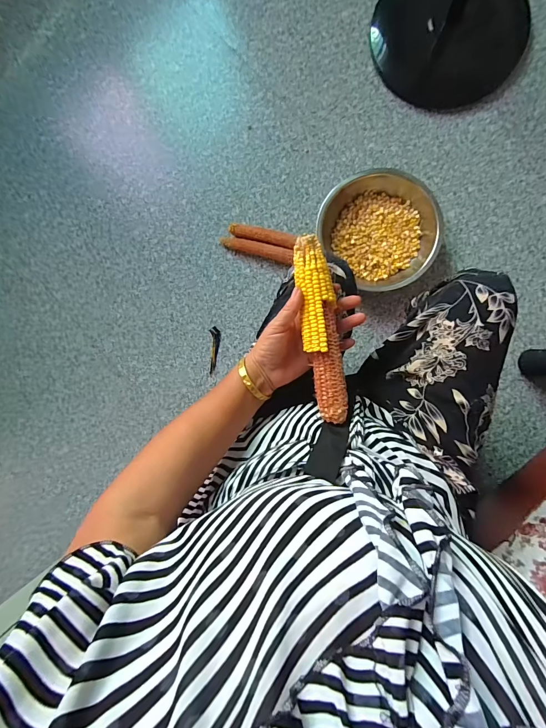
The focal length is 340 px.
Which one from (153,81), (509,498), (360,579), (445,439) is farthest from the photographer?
(153,81)

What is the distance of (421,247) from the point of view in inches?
32.18

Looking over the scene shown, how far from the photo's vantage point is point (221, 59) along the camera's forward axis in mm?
906

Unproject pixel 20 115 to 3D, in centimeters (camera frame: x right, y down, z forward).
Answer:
(-72.1, -71.0, 96.8)

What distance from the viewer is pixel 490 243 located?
82.2 centimetres

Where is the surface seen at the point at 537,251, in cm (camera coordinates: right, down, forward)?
(63.4, -26.9, 81.2)

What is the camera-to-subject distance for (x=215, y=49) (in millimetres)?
909

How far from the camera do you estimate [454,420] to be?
1.342 feet

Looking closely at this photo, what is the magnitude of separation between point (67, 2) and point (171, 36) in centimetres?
34.5

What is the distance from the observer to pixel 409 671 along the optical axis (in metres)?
0.14

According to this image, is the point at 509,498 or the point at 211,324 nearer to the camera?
the point at 509,498

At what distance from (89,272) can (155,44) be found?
2.141ft

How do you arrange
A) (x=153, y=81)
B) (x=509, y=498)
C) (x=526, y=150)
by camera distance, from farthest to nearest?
(x=153, y=81) > (x=526, y=150) > (x=509, y=498)

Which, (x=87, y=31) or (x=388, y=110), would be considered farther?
(x=87, y=31)

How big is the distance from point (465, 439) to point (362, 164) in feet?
2.45

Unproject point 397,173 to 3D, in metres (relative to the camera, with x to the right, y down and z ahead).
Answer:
(0.291, -0.443, 0.791)

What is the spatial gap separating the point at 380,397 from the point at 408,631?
350mm

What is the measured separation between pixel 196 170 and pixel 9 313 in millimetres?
645

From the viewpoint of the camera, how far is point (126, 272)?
35.81 inches

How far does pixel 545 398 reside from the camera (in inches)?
31.69

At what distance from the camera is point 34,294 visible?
36.60 inches

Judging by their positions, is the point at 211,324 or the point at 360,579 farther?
the point at 211,324

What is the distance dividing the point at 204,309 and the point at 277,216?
30.6 cm
